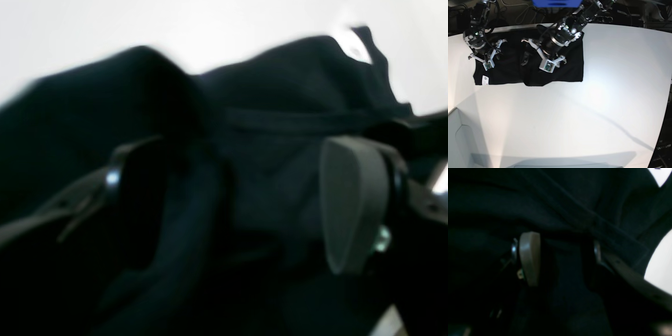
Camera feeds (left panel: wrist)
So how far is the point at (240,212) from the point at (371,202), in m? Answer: about 0.096 m
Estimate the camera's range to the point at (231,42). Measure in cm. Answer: about 23.5 cm
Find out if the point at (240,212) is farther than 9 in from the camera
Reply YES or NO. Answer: NO
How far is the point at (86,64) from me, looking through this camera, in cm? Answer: about 18.8 cm
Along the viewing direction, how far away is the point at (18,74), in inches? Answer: about 7.3 in
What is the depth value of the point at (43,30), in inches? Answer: about 7.8 in
